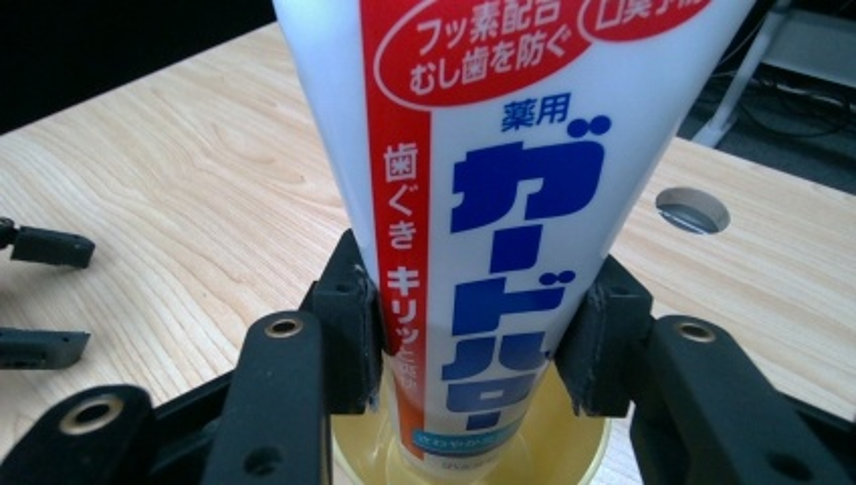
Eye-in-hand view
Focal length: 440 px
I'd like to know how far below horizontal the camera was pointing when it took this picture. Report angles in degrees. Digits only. 48
